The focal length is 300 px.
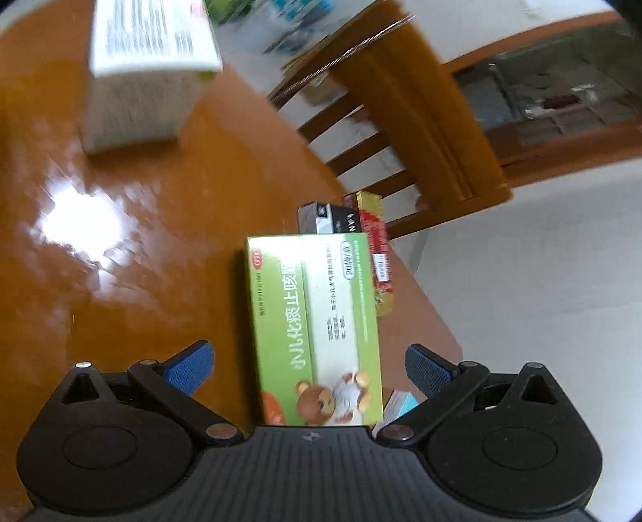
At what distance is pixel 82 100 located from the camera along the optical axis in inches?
5.37

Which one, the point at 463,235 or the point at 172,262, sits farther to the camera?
the point at 463,235

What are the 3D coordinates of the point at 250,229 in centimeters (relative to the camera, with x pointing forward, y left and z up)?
(22.0, 4.4, 3.6)

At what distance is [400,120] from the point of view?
1.476 ft

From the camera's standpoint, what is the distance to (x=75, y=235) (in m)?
0.137

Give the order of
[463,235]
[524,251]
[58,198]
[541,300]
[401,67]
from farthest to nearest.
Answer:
[463,235], [524,251], [541,300], [401,67], [58,198]

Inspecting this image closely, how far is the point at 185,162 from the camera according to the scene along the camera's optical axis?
19.1 cm

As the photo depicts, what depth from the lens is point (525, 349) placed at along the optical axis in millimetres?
853

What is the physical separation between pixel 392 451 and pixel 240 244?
185mm

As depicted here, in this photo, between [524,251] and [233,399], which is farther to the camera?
[524,251]

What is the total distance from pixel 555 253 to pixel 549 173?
66.7 centimetres

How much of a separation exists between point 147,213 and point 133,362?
9.4 centimetres

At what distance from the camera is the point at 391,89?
0.411 m

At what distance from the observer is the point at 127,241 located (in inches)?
6.27

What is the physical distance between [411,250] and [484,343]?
2.608 ft

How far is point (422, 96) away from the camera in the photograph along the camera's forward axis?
15.78 inches

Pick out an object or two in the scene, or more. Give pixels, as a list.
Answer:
- green medicine box [317, 325]
- red-and-gold box [375, 245]
- black-and-white box [325, 219]

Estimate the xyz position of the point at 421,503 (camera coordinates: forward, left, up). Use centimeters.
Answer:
(3.6, -1.8, -3.6)
